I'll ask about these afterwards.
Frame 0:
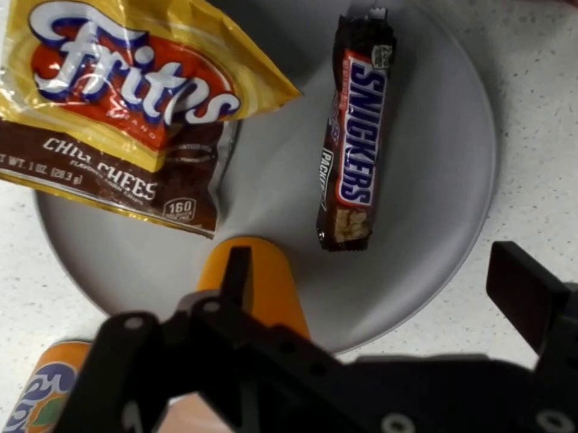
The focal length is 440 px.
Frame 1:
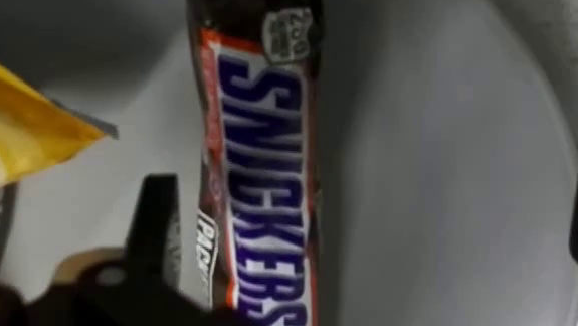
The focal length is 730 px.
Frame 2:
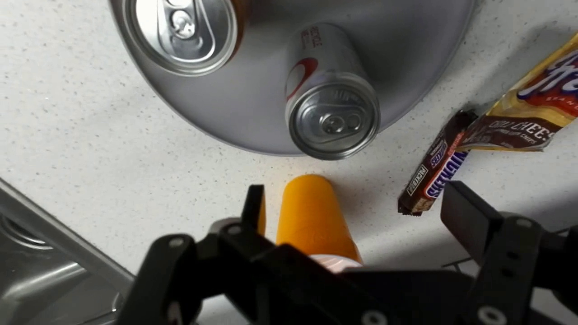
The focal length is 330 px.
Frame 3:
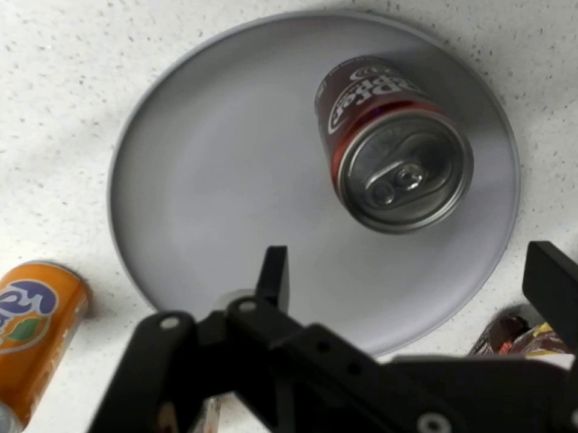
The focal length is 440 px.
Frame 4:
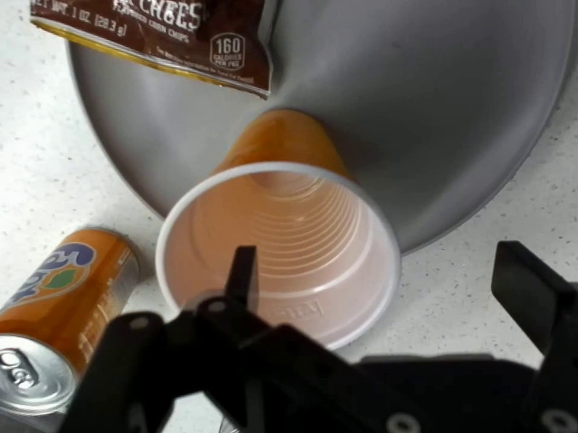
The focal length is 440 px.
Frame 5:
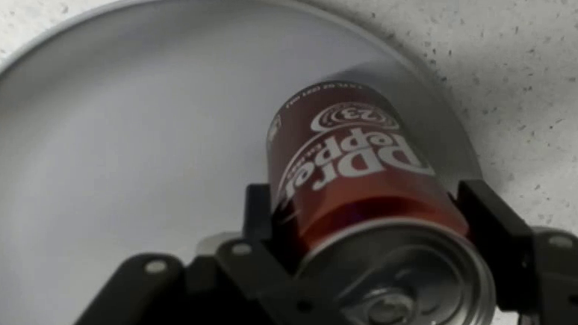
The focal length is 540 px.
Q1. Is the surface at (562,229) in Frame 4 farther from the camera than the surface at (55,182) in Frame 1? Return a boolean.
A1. True

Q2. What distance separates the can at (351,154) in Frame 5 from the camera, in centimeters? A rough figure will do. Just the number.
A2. 16

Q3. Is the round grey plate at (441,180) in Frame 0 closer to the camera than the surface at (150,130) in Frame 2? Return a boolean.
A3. True

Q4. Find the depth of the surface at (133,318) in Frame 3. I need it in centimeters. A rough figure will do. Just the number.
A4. 34

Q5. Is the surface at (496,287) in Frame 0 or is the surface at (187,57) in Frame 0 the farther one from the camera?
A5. surface at (187,57) in Frame 0

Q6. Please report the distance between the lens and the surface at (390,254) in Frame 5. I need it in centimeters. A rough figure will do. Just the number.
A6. 14

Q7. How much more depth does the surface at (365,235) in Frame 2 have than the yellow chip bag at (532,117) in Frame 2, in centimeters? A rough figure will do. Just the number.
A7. 14

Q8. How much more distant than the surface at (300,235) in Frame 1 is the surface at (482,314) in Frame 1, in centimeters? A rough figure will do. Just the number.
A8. 5

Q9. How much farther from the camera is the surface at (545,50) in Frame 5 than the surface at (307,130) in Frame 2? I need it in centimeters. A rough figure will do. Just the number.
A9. 6

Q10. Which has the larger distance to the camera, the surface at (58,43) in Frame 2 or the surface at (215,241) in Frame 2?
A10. surface at (58,43) in Frame 2

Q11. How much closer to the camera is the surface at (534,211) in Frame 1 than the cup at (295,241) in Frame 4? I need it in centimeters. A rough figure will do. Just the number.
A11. 4

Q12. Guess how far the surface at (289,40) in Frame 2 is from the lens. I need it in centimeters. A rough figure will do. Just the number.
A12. 26

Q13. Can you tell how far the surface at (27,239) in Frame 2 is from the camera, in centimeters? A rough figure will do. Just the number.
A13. 59

